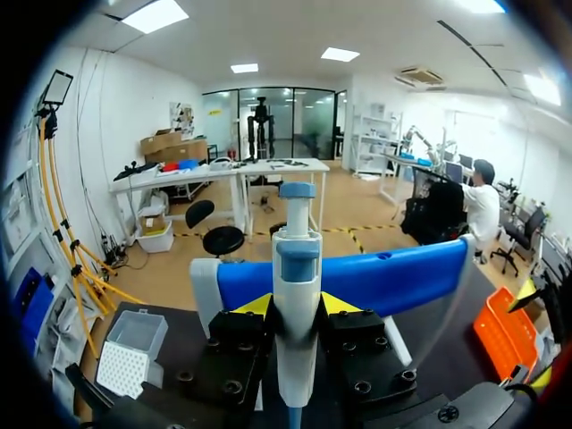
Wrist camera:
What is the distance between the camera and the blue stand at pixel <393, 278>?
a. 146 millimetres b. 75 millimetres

a

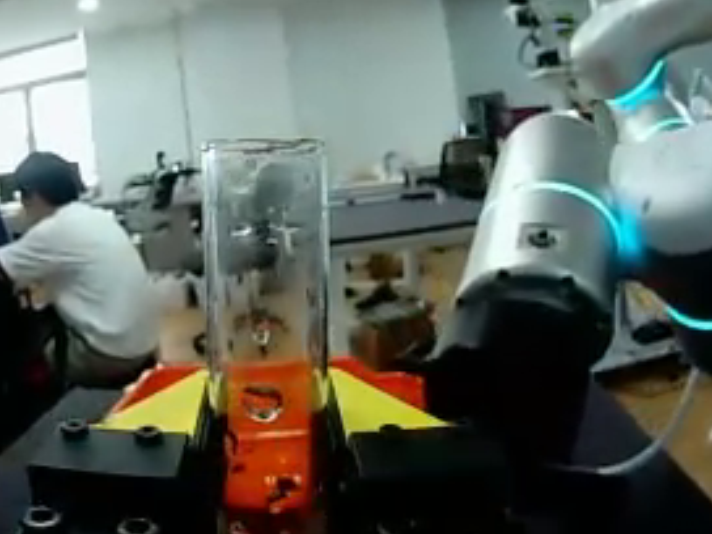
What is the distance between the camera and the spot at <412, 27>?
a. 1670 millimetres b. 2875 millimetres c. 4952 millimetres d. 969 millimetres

c

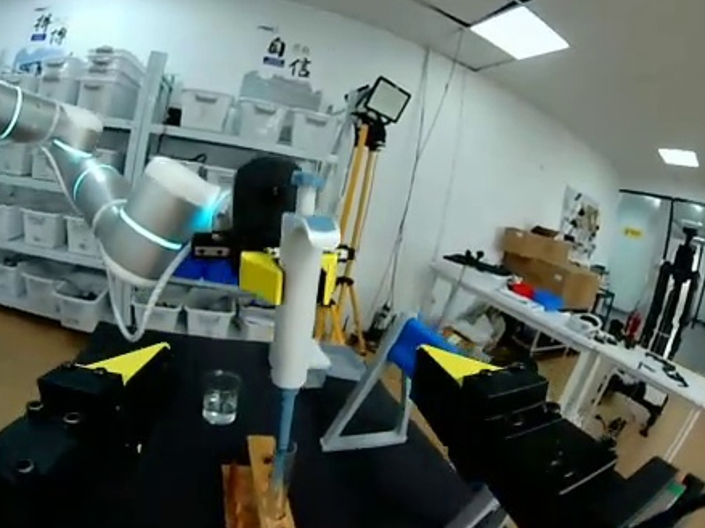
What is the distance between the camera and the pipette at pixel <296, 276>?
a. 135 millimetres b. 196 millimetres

b

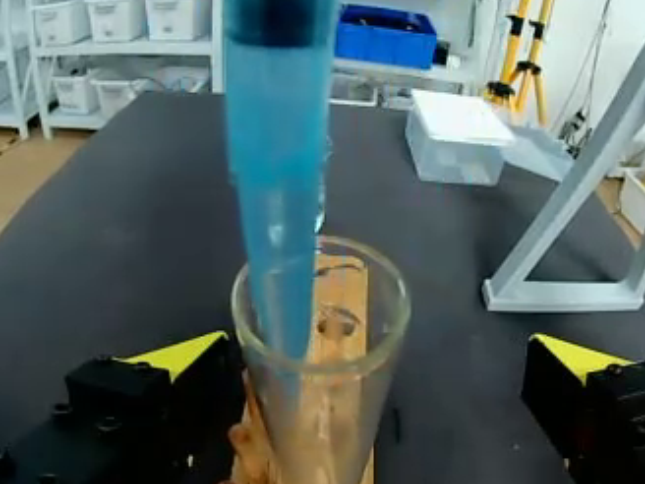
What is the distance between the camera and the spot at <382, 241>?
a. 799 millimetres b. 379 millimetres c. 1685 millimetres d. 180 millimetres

b

